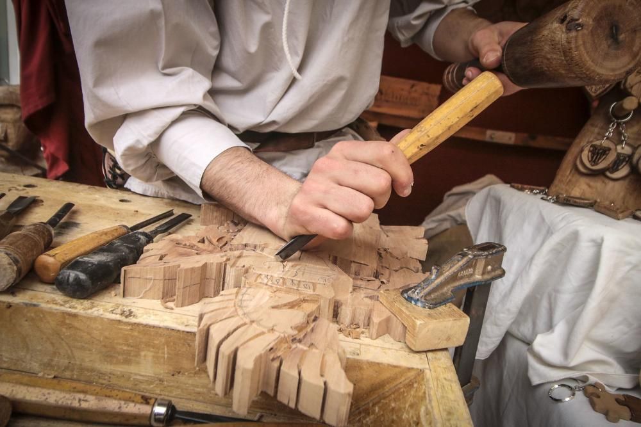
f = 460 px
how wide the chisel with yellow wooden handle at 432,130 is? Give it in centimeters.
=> 2.4
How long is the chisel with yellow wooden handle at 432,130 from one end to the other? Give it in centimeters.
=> 25.2
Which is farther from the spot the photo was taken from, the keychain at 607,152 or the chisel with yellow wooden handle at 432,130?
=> keychain
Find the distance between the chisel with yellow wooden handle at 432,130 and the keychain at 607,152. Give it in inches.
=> 14.5
